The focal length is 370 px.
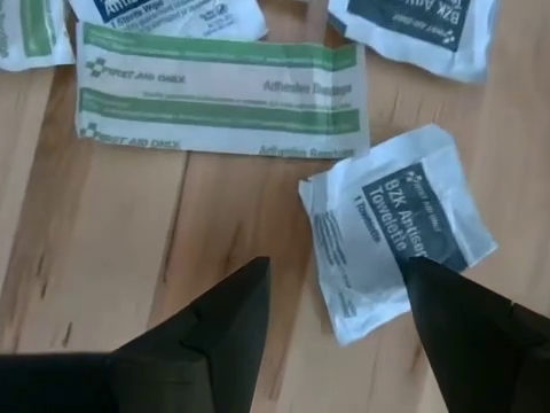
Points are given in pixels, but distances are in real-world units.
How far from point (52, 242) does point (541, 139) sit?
0.514 feet

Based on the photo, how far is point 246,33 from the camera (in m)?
0.113

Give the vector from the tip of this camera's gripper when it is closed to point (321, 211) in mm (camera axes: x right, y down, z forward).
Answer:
(-6, -17, 5)

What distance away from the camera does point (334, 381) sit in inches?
4.48

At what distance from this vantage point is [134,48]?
0.114 metres

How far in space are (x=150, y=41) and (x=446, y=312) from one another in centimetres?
11.0

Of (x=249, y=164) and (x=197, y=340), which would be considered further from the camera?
(x=249, y=164)

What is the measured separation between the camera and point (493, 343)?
0.062 meters

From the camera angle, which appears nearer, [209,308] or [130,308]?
[209,308]

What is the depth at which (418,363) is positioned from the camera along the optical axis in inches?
4.45

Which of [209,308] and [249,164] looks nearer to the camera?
[209,308]

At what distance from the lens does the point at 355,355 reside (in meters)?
0.114

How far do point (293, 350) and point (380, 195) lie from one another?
5.5cm

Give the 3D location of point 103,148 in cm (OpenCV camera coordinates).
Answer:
(-5.1, -1.8, 11.7)

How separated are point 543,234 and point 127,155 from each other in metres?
0.134

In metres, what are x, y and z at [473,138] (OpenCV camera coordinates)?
(0.064, -0.022, 0.113)

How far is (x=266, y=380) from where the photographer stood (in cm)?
11.4

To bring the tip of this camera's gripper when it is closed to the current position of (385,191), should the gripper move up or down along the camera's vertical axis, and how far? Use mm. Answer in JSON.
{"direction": "up", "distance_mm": 23}

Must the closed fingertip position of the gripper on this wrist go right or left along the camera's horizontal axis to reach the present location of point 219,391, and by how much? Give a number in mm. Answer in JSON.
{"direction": "left", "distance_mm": 30}

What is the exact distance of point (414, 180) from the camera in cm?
11.1

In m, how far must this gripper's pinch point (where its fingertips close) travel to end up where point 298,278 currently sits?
0.015

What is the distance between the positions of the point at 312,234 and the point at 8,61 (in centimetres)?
10.2

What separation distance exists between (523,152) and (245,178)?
0.090 m

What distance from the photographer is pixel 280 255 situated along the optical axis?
115mm

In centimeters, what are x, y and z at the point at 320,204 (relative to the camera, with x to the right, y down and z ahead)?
(1.4, -0.1, 11.2)
